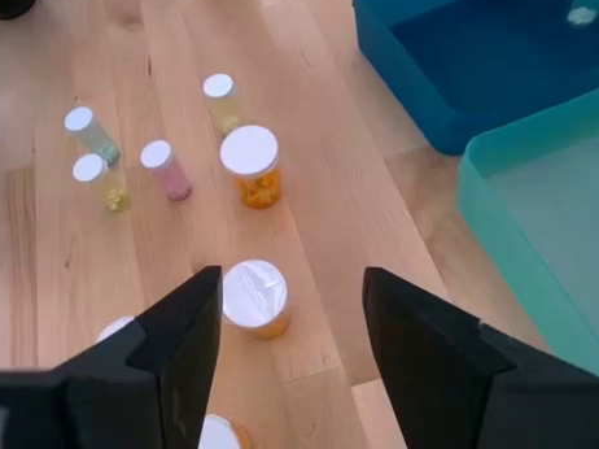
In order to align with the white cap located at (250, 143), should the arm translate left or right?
Left

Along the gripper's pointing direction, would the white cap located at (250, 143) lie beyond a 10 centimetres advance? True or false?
True

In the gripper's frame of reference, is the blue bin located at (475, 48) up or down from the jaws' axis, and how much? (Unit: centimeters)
Up 6.5 centimetres

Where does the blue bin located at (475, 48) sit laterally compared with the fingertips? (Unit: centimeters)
Right 20.5 centimetres

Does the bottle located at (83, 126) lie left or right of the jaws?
Left

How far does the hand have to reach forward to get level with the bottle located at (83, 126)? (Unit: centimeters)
27.4 centimetres

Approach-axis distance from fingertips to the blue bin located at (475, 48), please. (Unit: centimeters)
35.4 centimetres

